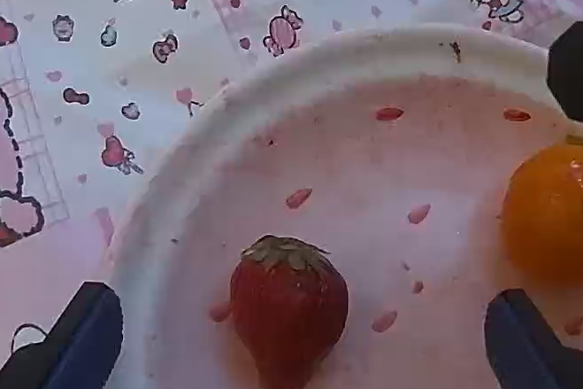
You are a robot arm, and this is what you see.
Q: To give the strawberry at [290, 312] more sideways clearance from the orange at [566, 214], which way should the strawberry at [290, 312] be slid in the image, left or right?
A: left
Q: After mirroring the image horizontally, which of the two has the larger x coordinate, the strawberry at [290, 312] or the orange at [566, 214]?
A: the strawberry
